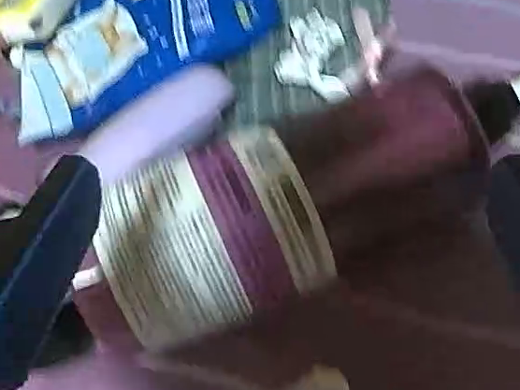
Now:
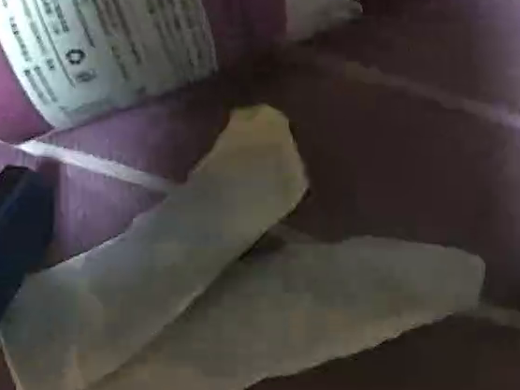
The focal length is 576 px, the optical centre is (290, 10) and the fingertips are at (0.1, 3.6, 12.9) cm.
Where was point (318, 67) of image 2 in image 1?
[323, 298]
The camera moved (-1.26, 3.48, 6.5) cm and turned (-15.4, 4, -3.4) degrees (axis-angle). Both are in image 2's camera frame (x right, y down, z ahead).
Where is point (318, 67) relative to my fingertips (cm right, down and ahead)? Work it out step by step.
Match in image 1: (323, 298)
Lens distortion: too large to triangulate
Depth by eye ~ 13.1 cm
Right of the camera = (x - centre x) * depth / focal length = (318 - 290) * 13.1 / 576 = 0.6 cm
Down from the camera = (y - centre y) * depth / focal length = (67 - 10) * 13.1 / 576 = 1.3 cm
From the fingertips = (right, down, depth) - fingertips = (0.6, 1.3, 13.1) - (0.1, 3.6, 12.9) = (0.5, -2.3, 0.2) cm
If I closed now, would that point be between the fingertips? no
